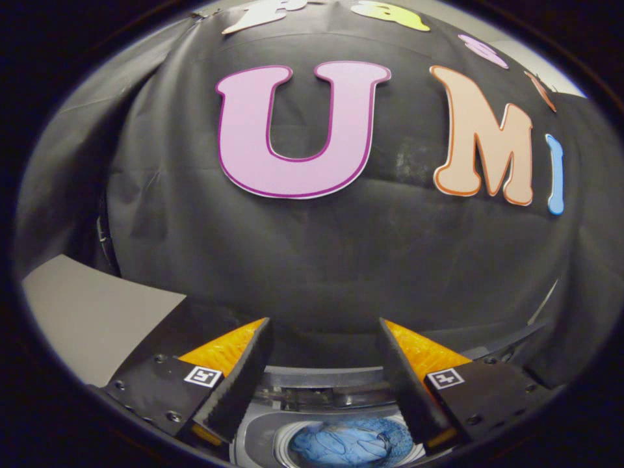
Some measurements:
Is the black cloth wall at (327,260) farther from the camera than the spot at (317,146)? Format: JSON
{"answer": true}
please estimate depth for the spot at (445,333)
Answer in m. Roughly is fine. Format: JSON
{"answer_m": 0.40}
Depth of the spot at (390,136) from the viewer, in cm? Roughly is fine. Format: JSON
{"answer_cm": 28}
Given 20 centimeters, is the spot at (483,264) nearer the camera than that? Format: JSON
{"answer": false}
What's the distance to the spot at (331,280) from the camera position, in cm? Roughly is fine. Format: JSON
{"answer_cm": 39}
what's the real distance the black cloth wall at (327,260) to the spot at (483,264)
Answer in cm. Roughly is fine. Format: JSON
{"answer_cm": 34}
